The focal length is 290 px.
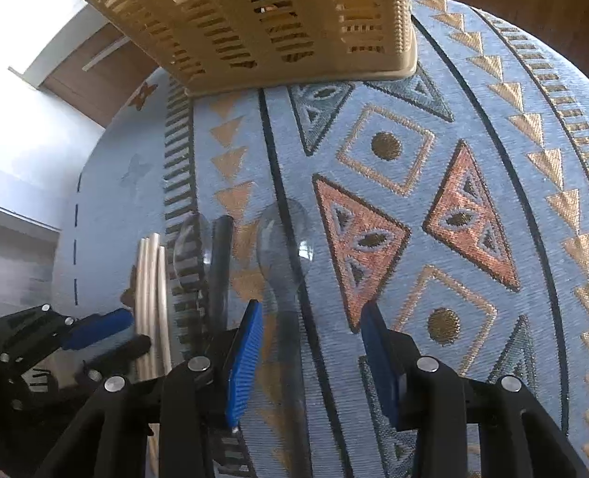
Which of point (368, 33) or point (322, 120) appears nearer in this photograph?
point (368, 33)

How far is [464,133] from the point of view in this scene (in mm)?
138

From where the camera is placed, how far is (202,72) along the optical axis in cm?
18.2

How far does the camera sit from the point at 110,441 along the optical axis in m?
0.05

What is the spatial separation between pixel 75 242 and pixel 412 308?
30.8 cm

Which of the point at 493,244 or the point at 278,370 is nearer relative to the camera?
the point at 493,244

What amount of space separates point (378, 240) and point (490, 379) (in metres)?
0.10

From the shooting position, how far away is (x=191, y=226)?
0.607ft

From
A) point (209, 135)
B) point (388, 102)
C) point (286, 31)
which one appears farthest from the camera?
point (209, 135)

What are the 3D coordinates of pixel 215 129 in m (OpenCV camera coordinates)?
(-0.059, -0.081, 0.197)

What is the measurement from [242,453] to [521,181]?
0.762ft

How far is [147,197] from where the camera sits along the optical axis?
207mm

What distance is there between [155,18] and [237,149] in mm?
109

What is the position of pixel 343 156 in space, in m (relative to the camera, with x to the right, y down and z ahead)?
(0.027, -0.047, 0.159)

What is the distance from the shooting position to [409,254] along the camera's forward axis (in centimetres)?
13.7

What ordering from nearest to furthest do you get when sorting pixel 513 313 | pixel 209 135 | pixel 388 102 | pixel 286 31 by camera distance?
pixel 513 313, pixel 286 31, pixel 388 102, pixel 209 135

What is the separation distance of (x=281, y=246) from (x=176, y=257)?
0.08 meters

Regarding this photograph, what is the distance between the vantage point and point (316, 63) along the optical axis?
0.16 metres

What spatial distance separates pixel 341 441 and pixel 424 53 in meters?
0.25

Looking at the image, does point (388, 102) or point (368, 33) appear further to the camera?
point (388, 102)

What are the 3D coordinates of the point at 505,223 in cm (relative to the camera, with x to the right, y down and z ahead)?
(11.0, -0.8, 12.2)

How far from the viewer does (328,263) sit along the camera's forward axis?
0.492ft

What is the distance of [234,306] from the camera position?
0.16 metres
